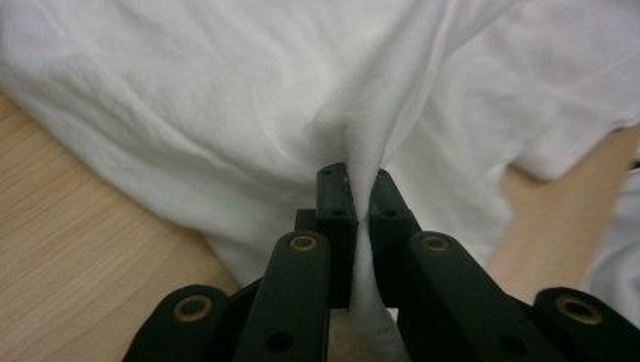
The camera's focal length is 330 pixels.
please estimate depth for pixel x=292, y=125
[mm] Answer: 143 mm
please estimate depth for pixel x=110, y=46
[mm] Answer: 145 mm
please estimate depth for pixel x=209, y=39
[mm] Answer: 161 mm
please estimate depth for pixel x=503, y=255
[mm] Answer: 167 mm
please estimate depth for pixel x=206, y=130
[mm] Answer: 124 mm
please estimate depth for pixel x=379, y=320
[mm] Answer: 81 mm
